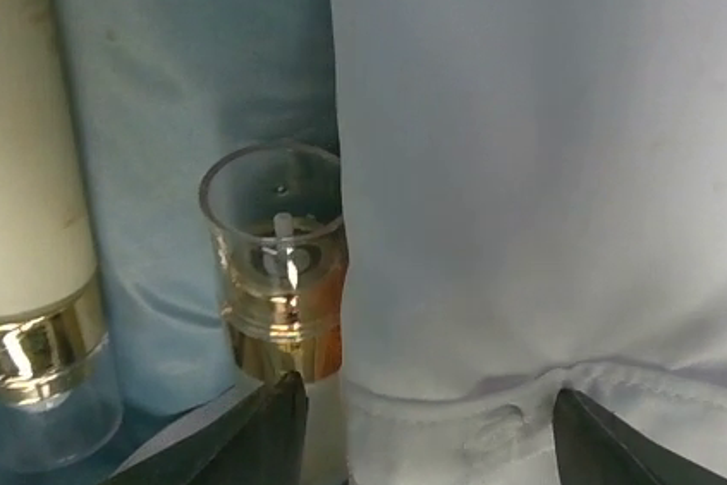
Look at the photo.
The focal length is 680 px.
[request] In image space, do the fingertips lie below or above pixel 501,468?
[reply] The fingertips appear above pixel 501,468 in the frame.
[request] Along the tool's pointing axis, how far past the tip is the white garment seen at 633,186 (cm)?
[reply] About 2.3 cm along the axis.
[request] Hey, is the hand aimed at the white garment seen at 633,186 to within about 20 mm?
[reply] No.
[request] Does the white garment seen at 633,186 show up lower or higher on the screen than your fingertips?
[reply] The white garment seen at 633,186 is higher in the photo.
